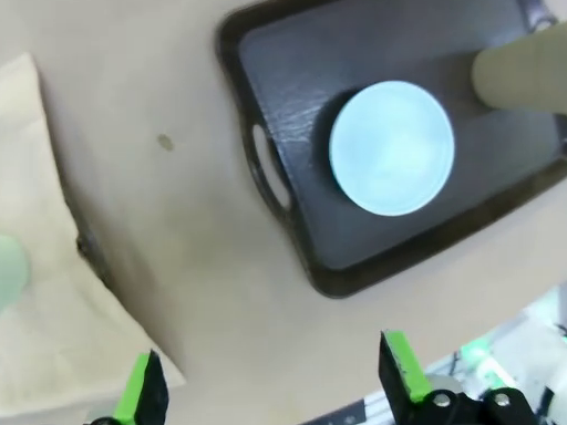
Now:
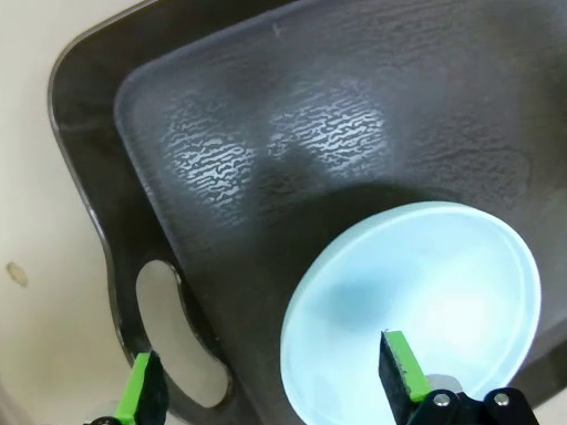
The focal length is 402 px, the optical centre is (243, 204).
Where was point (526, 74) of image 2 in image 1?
[437, 42]
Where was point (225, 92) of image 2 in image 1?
[290, 47]
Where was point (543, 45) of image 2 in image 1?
[448, 27]
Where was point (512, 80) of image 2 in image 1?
[428, 45]
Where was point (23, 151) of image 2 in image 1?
[188, 70]
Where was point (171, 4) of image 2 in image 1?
[266, 6]
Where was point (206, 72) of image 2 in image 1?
[281, 38]
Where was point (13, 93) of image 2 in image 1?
[183, 41]
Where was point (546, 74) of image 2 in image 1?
[450, 42]
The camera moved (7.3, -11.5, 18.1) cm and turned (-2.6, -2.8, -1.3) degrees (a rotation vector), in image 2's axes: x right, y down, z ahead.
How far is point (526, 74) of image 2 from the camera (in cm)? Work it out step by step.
Match in image 1: (437, 42)
Lens distortion: too large to triangulate
Depth by eye: about 18.1 cm
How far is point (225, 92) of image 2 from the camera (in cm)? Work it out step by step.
Match in image 1: (290, 47)
Lens distortion: too large to triangulate
Depth by eye: about 17.3 cm
